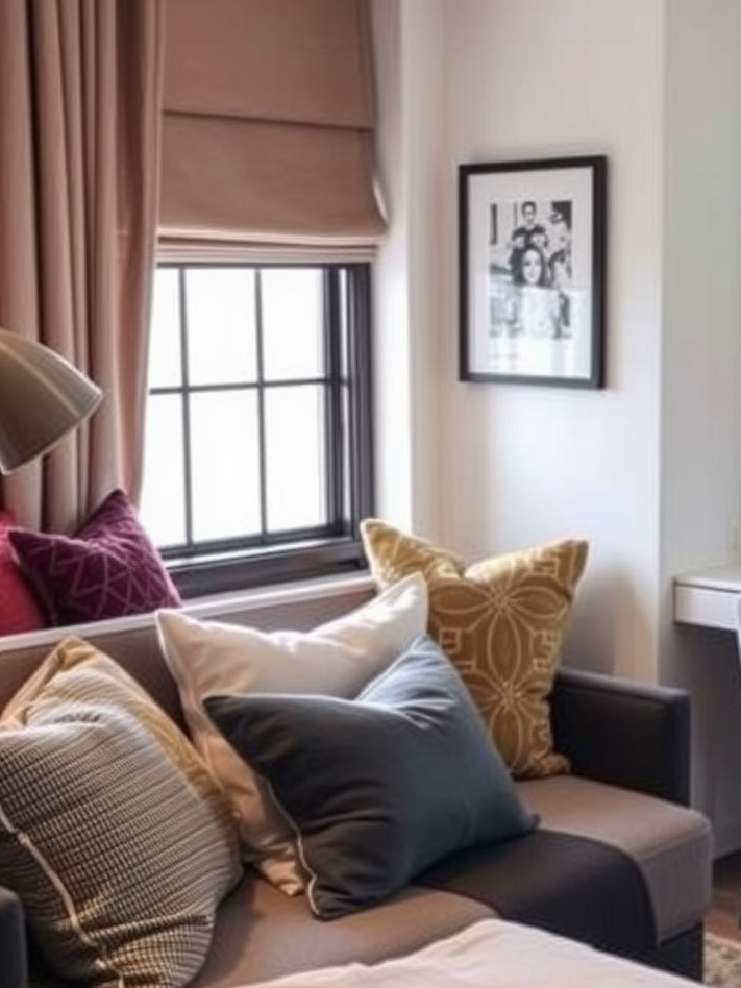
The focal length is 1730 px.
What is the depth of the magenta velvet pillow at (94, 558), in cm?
331.6
